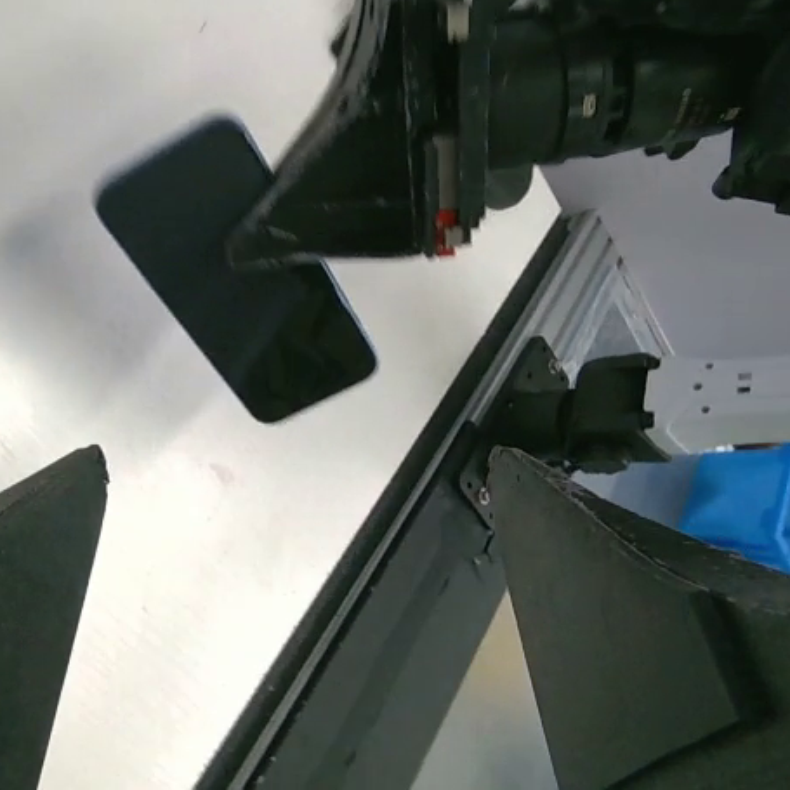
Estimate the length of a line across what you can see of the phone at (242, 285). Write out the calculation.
Physical size ≈ 13.7 cm
Edge pixels: (158, 152), (317, 401)
Apparent size = √((317 − 158)² + (401 − 152)²) = 295 px
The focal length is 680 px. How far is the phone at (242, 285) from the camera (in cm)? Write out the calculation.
Depth = focal length × physical size / apparent size = 680 × 13.7 / 295 = 31.6 cm
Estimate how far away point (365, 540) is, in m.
0.530
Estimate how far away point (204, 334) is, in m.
0.310
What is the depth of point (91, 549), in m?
0.139
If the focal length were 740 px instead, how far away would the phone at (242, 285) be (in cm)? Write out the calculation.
Depth = focal length × physical size / apparent size = 740 × 13.7 / 295 = 34.4 cm
